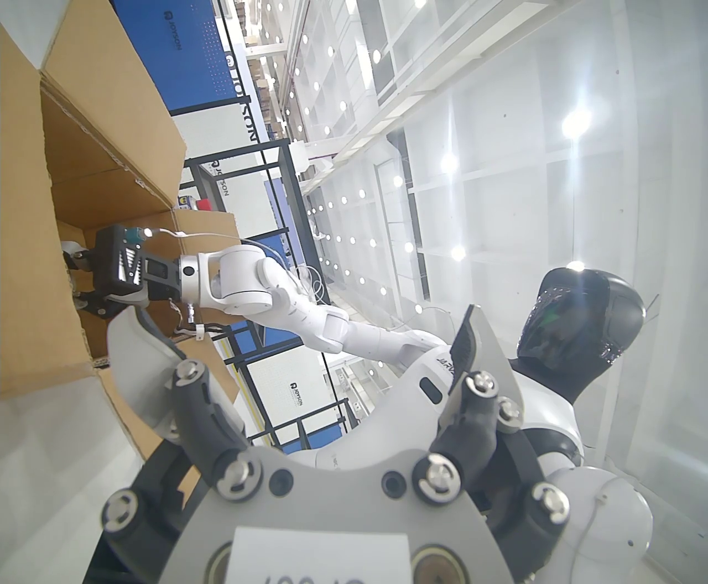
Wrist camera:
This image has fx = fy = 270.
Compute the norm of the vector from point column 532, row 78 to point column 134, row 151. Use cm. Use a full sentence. Between point column 532, row 78 and point column 134, row 151, the distance is 376.2 centimeters.
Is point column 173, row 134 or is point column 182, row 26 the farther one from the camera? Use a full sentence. Comparing how far point column 173, row 134 and point column 182, row 26 are from the camera, the farther is point column 182, row 26.
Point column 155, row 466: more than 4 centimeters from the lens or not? Yes
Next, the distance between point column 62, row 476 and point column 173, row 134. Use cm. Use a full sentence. Measured point to point, point column 62, row 476 and point column 173, row 134 are 48.7 centimeters apart.
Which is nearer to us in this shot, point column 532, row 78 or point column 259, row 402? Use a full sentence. Looking at point column 532, row 78 and point column 259, row 402, what sits nearer the lens is point column 532, row 78.
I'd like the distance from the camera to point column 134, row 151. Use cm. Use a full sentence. Point column 134, row 151 lies at roughly 31.7 centimeters from the camera.
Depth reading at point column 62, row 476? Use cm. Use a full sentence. The camera's distance to point column 62, row 476 comes out to 26.7 centimeters.
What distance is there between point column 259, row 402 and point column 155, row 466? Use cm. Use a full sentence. distance from point column 259, row 402 to point column 155, row 466 is roughly 383.1 centimeters
